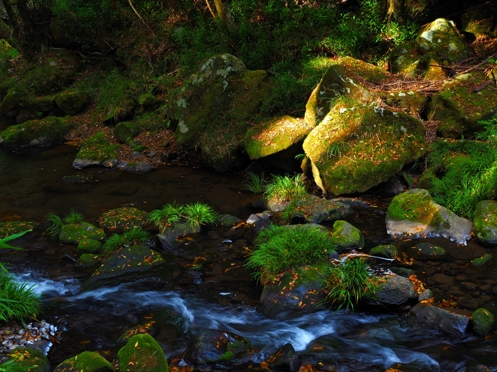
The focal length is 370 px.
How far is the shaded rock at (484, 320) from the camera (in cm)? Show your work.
Edge pixels: (488, 310), (474, 331)
Actual span ~ 26.0 cm
Span in pixels = sqrt((488 - 474)**2 + (331 - 310)**2) = 25 px
Depth = focal length * actual span / span in pixels = 370 * 26.0 / 25 = 384.8 cm
